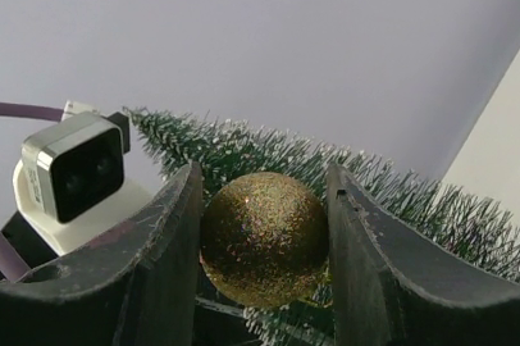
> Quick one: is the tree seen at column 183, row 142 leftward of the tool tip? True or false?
true
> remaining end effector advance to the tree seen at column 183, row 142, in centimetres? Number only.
4.2
